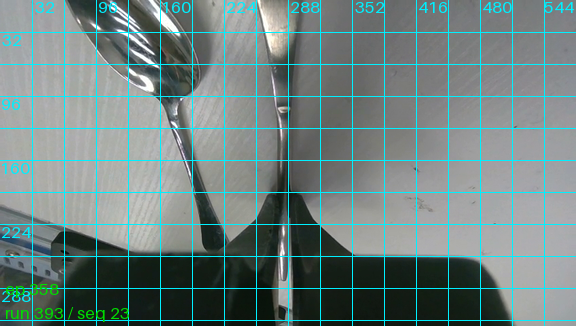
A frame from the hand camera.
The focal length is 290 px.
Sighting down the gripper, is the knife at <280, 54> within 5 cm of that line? Nope
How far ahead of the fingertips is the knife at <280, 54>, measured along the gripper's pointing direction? Approximately 1.0 cm
